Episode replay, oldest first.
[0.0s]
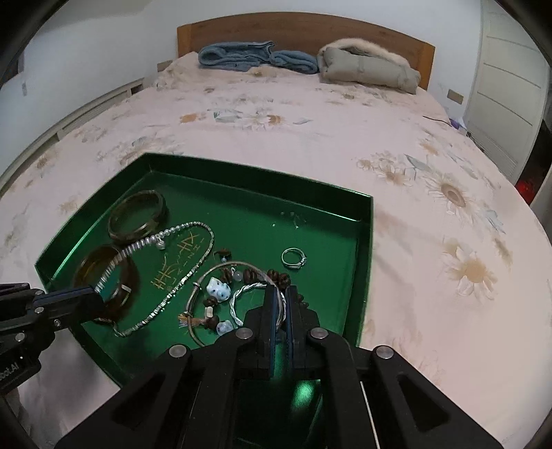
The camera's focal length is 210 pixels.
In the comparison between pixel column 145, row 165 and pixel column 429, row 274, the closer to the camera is pixel column 429, row 274.
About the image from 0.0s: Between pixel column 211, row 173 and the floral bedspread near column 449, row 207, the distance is 315mm.
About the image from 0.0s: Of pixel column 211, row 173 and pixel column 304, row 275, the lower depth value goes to pixel column 304, row 275.
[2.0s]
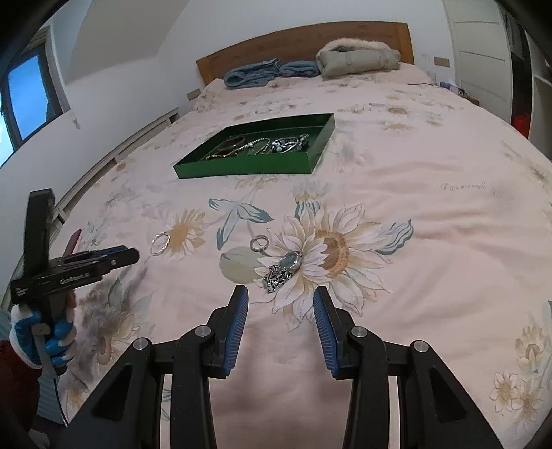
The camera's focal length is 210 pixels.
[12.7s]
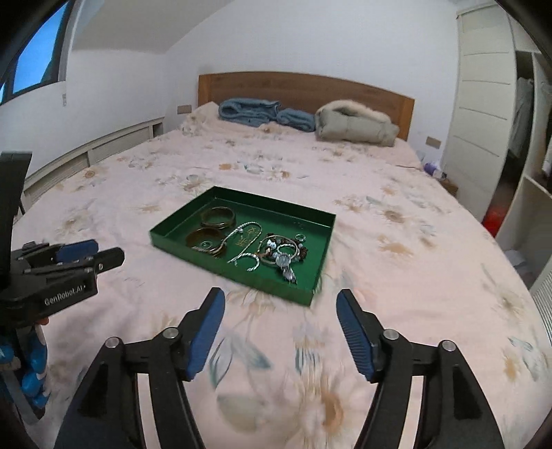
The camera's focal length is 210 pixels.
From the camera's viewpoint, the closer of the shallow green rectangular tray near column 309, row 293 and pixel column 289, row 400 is pixel column 289, row 400.
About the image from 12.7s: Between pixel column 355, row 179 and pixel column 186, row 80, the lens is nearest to pixel column 355, row 179.
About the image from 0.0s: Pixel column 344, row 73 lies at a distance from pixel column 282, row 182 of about 923mm.
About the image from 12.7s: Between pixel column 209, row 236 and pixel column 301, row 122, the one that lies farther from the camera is pixel column 301, row 122.
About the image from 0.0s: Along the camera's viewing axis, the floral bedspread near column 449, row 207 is 226mm out.
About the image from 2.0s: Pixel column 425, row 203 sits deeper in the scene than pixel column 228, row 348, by 121mm.
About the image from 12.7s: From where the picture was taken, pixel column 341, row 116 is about 1135mm away.
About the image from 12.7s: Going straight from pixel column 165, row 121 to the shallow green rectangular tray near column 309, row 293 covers 2275mm.
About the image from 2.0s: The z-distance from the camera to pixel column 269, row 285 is 185mm.
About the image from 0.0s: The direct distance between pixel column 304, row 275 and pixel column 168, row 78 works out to 1352mm.
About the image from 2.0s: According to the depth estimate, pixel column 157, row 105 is 1525mm from the camera.
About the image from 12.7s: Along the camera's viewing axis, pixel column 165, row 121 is 1727mm out.
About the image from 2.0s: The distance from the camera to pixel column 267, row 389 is 124mm.
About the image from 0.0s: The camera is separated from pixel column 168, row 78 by 855mm.
